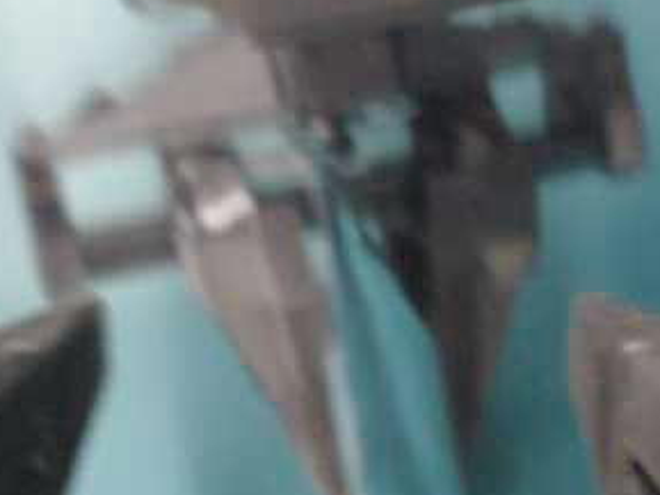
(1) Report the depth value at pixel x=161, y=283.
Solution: It's 455 mm away.
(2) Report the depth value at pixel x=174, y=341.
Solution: It's 450 mm away.
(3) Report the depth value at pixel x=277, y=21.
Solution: It's 284 mm away.
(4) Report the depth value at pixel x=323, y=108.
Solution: It's 335 mm away.
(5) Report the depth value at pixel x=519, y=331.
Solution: It's 444 mm away.
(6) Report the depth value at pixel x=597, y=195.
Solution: It's 453 mm away.
